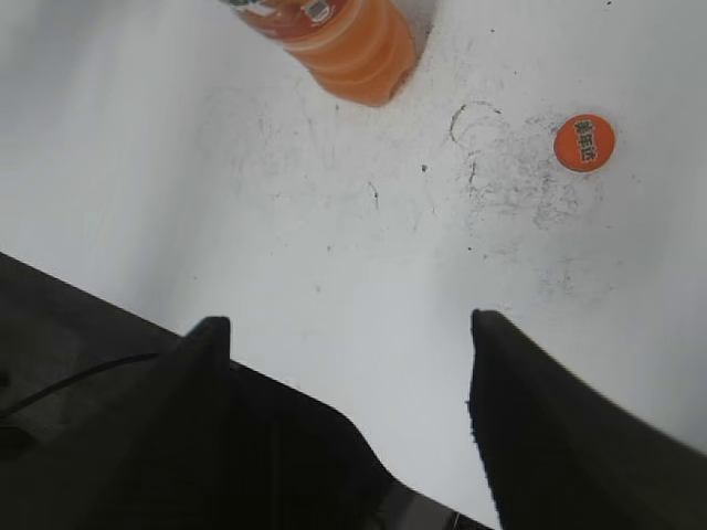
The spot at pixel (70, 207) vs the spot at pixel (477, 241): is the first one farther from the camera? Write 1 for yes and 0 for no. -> 1
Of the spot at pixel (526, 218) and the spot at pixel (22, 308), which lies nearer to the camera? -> spot at pixel (526, 218)
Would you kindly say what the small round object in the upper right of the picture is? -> It looks like an orange bottle cap with dark Chinese characters on it.
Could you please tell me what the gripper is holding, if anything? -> Nothing; it's empty
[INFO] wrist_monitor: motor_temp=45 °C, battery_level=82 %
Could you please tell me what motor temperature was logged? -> 45 °C
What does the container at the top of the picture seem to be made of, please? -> Clear plastic
